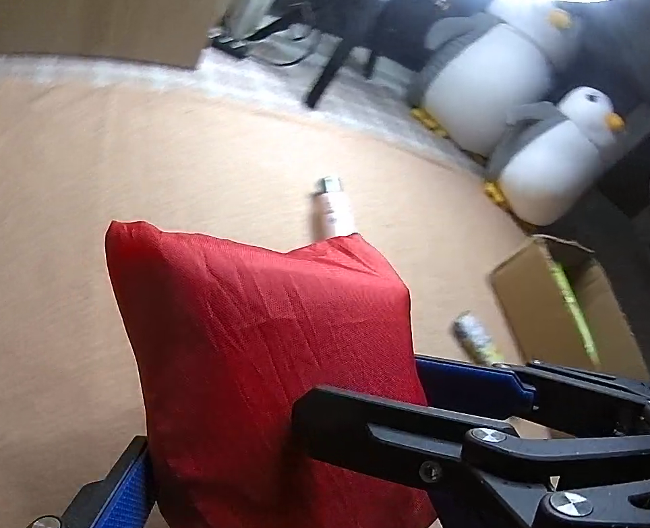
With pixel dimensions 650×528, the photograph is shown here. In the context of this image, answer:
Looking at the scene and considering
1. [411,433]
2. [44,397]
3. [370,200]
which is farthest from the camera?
[370,200]

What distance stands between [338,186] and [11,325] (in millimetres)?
239

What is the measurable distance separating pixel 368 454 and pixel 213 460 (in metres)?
0.040

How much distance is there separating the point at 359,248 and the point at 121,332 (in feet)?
0.401

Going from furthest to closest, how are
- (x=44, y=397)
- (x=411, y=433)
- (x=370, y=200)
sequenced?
1. (x=370, y=200)
2. (x=44, y=397)
3. (x=411, y=433)

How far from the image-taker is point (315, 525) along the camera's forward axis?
10.2 centimetres

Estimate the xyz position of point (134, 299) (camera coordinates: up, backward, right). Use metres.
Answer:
(-0.008, -0.102, -0.050)

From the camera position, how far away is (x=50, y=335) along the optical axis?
163 mm

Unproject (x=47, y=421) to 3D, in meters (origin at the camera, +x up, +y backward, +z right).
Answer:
(-0.064, -0.140, -0.120)

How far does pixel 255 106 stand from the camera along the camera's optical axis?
364 mm

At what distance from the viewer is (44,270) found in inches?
7.06

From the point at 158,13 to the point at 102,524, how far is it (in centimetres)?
38.5

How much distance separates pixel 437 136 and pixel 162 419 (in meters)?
0.557

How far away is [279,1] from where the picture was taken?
441 millimetres

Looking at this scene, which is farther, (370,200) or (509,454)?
(370,200)

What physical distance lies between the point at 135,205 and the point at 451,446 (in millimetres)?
221

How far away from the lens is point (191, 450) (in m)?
0.096

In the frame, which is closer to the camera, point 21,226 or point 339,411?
point 339,411

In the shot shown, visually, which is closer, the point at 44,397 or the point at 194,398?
the point at 194,398

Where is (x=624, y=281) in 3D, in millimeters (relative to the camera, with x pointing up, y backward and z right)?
(-11, -798, 709)

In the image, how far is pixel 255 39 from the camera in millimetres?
460

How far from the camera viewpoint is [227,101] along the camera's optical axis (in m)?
0.347

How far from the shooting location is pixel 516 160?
0.493 meters
